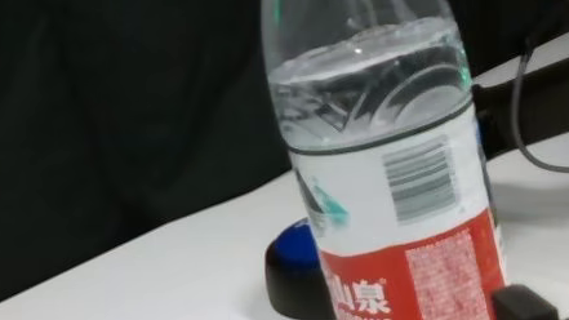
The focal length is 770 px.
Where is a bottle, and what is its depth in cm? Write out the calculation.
Location: (368, 72)
Opposite edges: (292, 162), (477, 127)
Span in the image = √((477 − 292)² + (162 − 127)²) = 188 px
True span ≈ 6.1 cm
Depth = focal length × true span / span in the image = 770 × 6.1 / 188 = 25.0 cm
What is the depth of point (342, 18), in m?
0.243
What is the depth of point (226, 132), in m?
0.646
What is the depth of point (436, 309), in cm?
26.6
